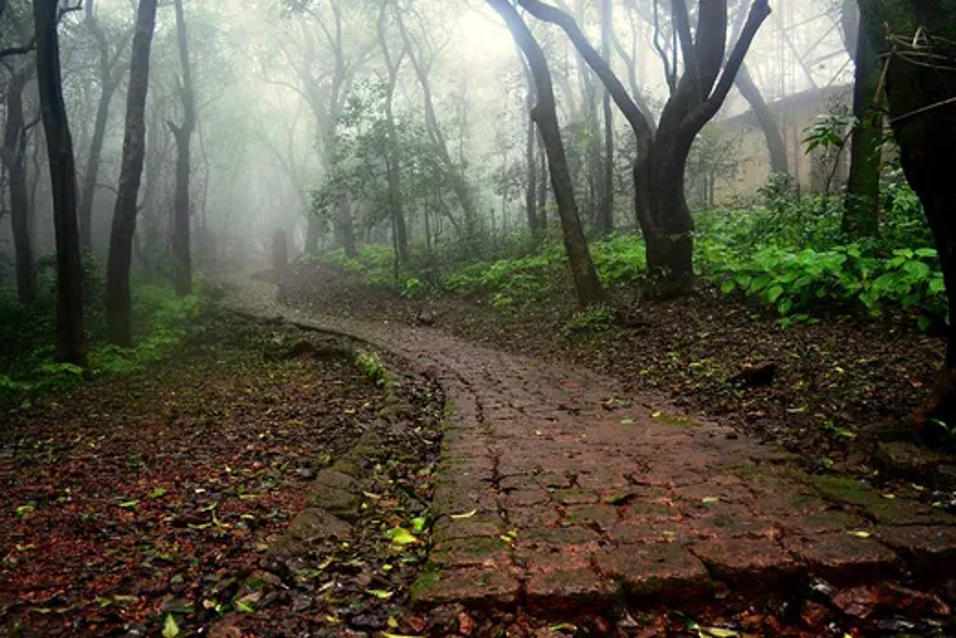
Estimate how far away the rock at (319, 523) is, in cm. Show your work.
Edge pixels: (288, 527), (351, 527)
Physical size ≈ 30.3 cm
Size in the image = 351 − 288 = 63 px
Focal length ≈ 590 px
Distance from the camera = focal length × physical size / size in the image = 590 × 30.3 / 63 = 283.8 cm
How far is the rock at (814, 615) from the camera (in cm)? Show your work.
Edge pixels: (799, 613), (829, 613)
Physical size ≈ 10.4 cm
Size in the image = 829 − 799 = 30 px
Distance from the camera = focal length × physical size / size in the image = 590 × 10.4 / 30 = 204.5 cm
